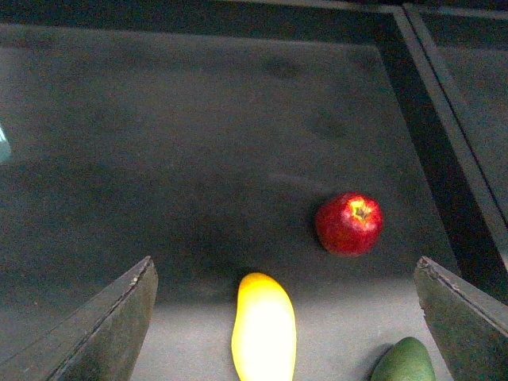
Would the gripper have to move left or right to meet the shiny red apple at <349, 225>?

right

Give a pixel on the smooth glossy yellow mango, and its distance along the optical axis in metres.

<263, 329>, 0.295 meters

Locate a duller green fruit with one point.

<405, 361>

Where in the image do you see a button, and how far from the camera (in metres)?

button not found

